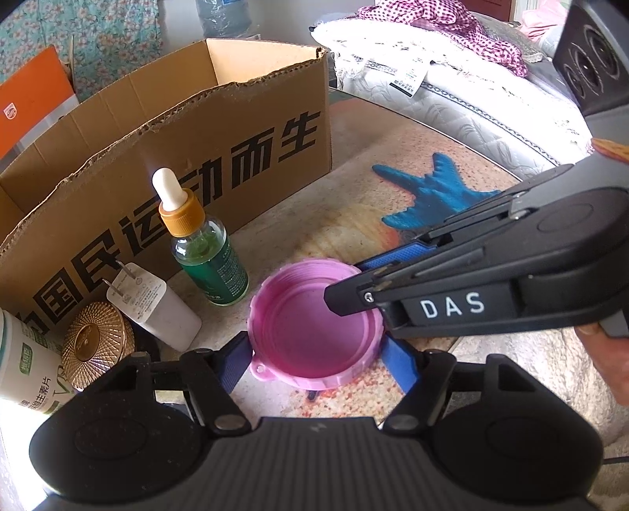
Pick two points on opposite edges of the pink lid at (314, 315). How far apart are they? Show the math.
Real span ≈ 7.1 cm
Edge pixels: (311, 258), (319, 391)
Apparent span = sqrt((319 - 311)^2 + (391 - 258)^2) = 133 px
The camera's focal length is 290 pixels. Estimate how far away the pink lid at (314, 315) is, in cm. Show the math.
Distance from the camera = focal length * real span / apparent span = 290 * 7.1 / 133 = 15.5 cm
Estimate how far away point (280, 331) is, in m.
0.154
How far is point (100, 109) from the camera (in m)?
0.226
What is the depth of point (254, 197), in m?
0.209
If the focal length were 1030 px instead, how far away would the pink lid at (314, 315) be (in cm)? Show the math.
Distance from the camera = focal length * real span / apparent span = 1030 * 7.1 / 133 = 55.0 cm
